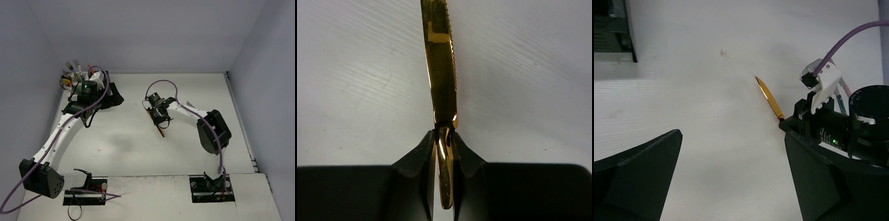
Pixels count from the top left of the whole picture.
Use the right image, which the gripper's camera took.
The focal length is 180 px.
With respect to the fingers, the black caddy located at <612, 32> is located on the left.
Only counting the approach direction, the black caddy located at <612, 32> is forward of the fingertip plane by 4.3 in.
